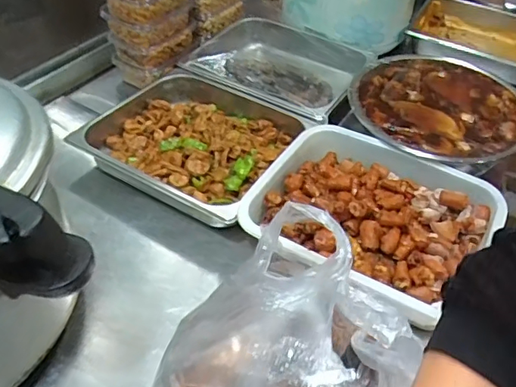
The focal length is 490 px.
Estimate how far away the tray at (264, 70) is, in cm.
102.1
